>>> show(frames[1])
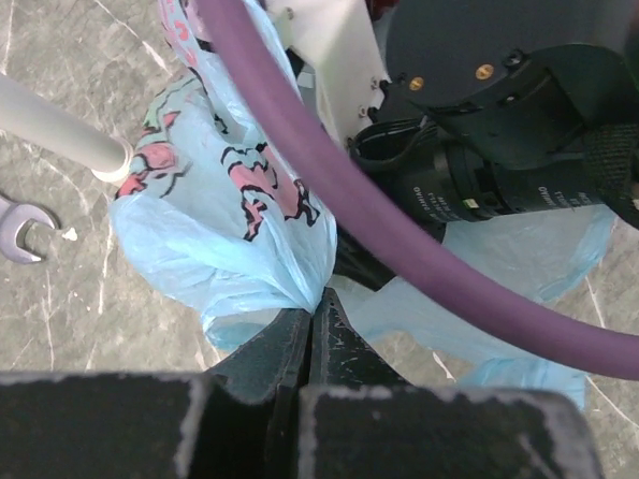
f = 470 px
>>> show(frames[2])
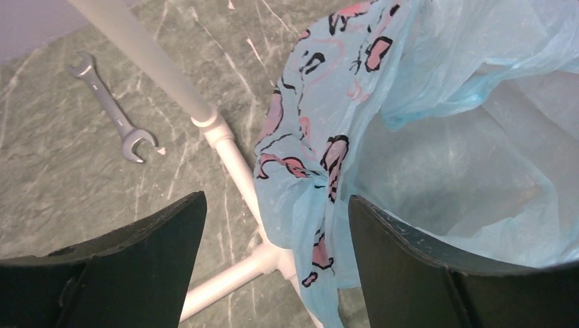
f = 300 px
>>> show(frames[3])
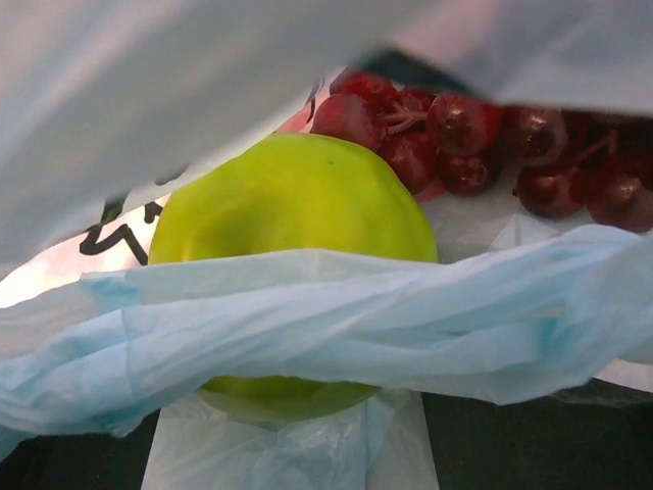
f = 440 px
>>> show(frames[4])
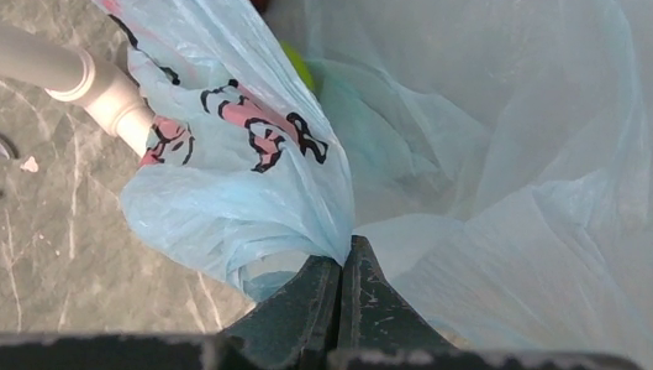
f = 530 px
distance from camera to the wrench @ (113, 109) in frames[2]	43cm
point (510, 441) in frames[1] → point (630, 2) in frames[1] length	11cm
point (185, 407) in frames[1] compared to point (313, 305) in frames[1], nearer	point (185, 407) in frames[1]
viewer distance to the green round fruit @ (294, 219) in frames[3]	9cm
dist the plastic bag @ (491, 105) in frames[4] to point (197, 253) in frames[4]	24cm
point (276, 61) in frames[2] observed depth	43cm
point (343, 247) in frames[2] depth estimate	21cm
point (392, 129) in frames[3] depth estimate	15cm
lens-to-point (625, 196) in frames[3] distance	12cm
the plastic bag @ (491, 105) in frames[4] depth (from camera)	33cm
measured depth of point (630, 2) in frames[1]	10cm
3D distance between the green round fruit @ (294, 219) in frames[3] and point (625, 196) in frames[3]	9cm
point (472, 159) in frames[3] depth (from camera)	14cm
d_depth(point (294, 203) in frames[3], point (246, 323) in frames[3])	3cm
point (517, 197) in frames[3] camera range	15cm
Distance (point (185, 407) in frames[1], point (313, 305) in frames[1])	9cm
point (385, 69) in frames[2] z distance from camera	17cm
